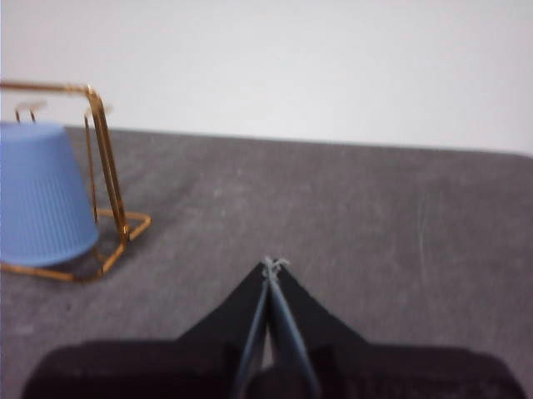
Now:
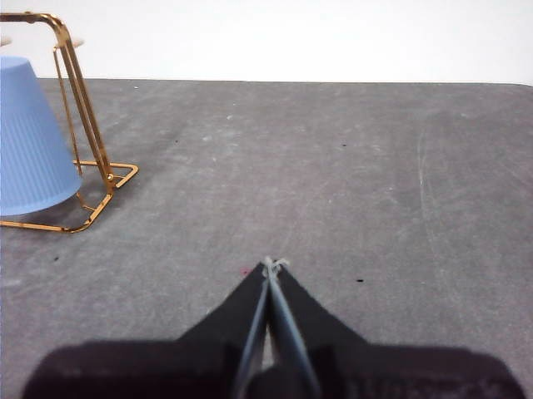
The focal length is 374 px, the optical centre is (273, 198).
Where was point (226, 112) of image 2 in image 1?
[237, 168]
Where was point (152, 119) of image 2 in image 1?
[167, 171]
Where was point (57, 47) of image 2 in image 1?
[89, 112]
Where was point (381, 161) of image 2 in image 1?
[383, 224]
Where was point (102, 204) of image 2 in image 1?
[115, 254]
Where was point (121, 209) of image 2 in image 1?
[133, 260]
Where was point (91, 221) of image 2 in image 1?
[103, 271]
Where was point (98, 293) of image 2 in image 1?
hidden
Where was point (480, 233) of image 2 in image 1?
[478, 301]
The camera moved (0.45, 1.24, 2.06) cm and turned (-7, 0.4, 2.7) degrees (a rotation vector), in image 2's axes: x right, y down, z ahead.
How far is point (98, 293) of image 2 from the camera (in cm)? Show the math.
In image 1: hidden, so can't triangulate
Depth ~ 28.1 cm
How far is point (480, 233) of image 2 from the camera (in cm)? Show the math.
In image 1: (478, 301)
Lens distortion: small
Corrected for the turn = (478, 301) rotated by (7, -0.4, -2.7) degrees = (473, 244)
Parallax in y = 244 - 233 = 11 px
Pixels from centre = 244 - 198 = 46 px
Depth = (focal length * move down - pixels from centre * move ahead) / parallax = (374 * 1.24 - 46 * 2.06) / 11 = (463.76 - 94.76) / 11 = 369 / 11 = 33.5 cm
